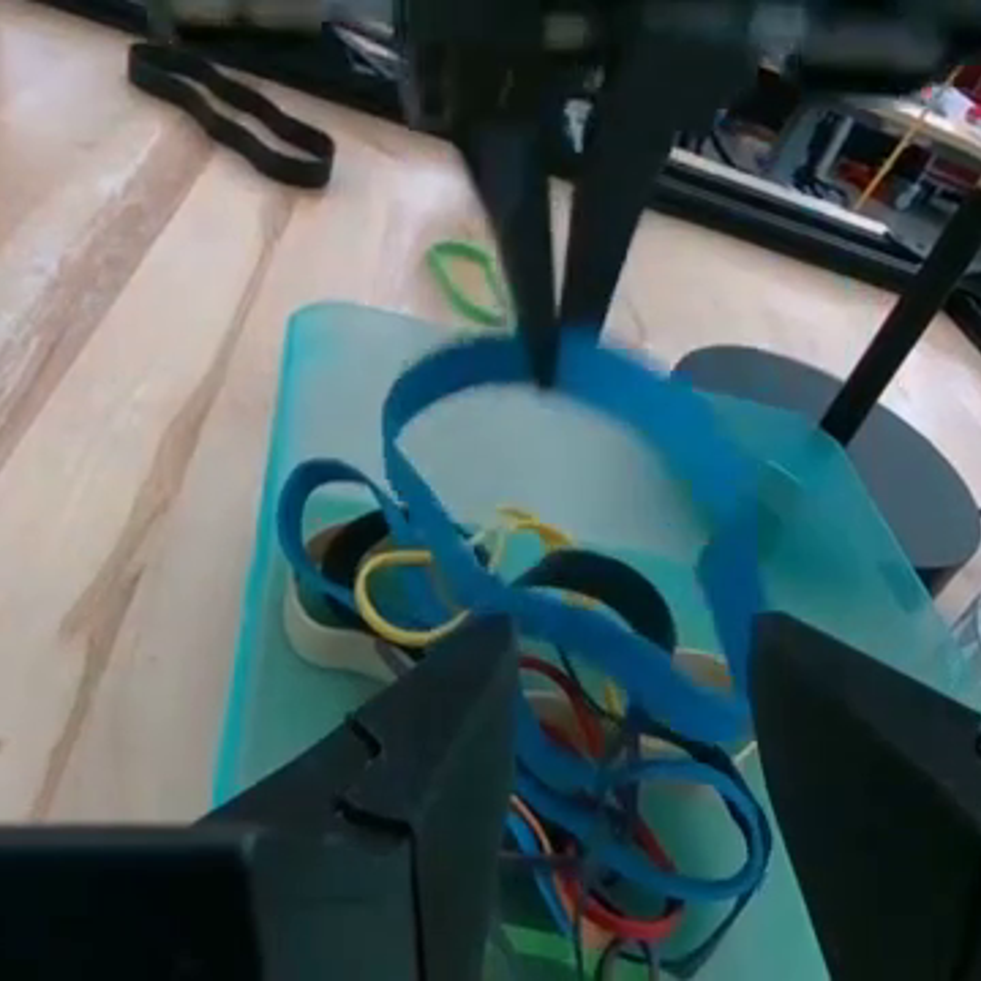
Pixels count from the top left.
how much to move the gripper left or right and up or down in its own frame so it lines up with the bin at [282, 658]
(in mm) The gripper should go 83 millimeters left and 69 millimeters down.
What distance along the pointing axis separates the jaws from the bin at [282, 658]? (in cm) That'd be 11.4 centimeters.
